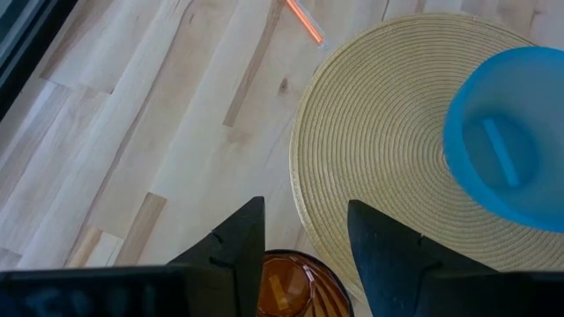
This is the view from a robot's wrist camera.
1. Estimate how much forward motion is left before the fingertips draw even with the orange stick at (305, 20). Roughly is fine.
284 mm.
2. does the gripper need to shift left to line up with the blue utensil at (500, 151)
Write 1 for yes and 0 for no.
0
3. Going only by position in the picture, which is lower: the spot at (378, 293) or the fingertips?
The spot at (378, 293).
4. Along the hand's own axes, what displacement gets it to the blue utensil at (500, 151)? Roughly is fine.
Right by 226 mm / down by 41 mm / forward by 200 mm.
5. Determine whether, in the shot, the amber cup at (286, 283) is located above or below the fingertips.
Below.
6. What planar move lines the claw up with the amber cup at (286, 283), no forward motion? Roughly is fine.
Left by 8 mm / down by 149 mm.
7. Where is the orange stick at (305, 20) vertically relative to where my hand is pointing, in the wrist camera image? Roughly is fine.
Up by 98 mm.
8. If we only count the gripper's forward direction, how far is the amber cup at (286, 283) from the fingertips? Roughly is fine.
120 mm.
